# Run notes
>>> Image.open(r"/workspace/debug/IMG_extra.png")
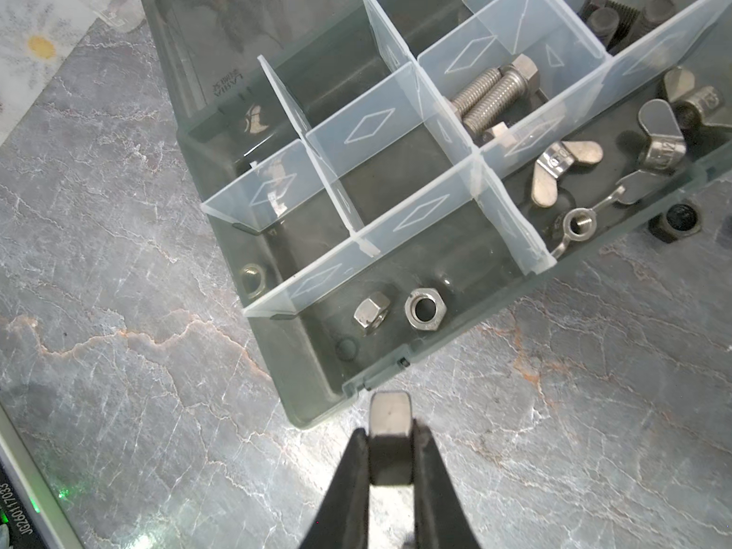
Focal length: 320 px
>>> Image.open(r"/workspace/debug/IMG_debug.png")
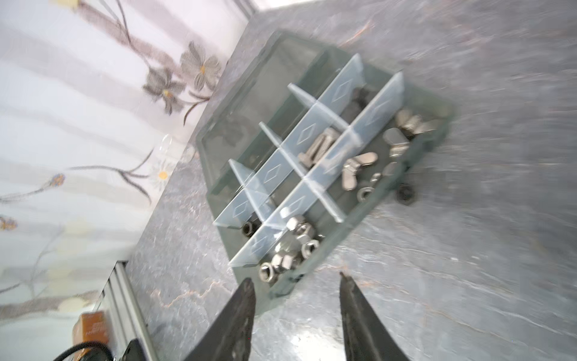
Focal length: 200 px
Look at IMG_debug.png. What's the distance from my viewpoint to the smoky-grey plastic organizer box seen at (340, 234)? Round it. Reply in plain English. It's about 9 inches away.
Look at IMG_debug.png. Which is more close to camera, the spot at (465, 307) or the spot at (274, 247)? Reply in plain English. The spot at (465, 307), it seems.
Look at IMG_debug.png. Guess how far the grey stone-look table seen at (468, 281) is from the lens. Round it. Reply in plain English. Somewhere near 7 inches.
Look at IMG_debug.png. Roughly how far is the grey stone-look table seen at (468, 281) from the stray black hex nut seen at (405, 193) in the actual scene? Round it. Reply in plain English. Close to 3 inches.
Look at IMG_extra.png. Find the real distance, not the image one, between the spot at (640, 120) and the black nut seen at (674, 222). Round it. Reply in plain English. roughly 2 inches
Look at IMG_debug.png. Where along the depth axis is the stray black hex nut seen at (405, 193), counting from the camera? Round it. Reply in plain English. The camera is 9 inches from the stray black hex nut seen at (405, 193).
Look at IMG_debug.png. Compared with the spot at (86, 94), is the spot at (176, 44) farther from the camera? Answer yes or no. Yes.
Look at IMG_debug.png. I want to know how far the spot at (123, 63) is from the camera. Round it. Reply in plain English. Approximately 17 inches.
